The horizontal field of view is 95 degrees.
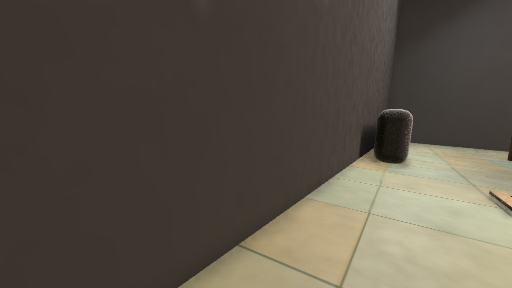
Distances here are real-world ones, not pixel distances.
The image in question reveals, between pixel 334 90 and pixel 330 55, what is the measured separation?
0.430 ft

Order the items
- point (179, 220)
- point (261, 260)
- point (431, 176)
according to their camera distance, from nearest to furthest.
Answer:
point (179, 220), point (261, 260), point (431, 176)

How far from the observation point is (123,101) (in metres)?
0.21

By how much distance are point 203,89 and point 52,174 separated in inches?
6.81

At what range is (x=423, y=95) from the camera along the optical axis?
3.28m

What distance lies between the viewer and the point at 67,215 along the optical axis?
0.19m

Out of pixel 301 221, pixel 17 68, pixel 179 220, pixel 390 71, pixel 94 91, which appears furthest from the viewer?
pixel 390 71

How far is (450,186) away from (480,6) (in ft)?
11.24

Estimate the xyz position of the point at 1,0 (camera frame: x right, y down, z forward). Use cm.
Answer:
(-15.7, -8.8, 14.4)

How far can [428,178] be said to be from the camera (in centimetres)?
103.6

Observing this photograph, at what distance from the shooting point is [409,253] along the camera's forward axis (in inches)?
16.12

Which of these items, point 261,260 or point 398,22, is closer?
point 261,260

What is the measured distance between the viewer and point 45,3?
16.1cm

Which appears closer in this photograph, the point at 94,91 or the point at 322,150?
the point at 94,91

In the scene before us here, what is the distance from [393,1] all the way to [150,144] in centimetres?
284.6

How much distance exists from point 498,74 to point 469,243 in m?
3.67

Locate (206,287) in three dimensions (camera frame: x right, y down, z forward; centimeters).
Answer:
(-6.3, 18.3, 29.8)

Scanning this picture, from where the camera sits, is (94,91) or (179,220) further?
(179,220)

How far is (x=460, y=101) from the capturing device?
3074 millimetres

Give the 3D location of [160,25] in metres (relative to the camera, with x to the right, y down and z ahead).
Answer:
(-0.096, -0.119, 0.235)

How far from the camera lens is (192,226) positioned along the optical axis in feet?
1.00

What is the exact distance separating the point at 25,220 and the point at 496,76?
4237 millimetres

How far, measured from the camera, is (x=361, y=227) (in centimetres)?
50.1
